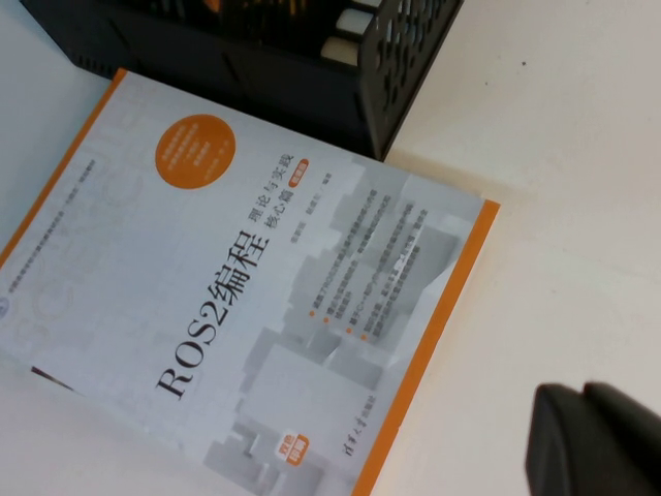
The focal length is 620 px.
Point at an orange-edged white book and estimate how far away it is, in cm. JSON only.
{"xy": [258, 300], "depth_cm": 34.3}
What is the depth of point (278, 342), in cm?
33.2
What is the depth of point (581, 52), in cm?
39.9
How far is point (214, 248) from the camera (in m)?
0.360
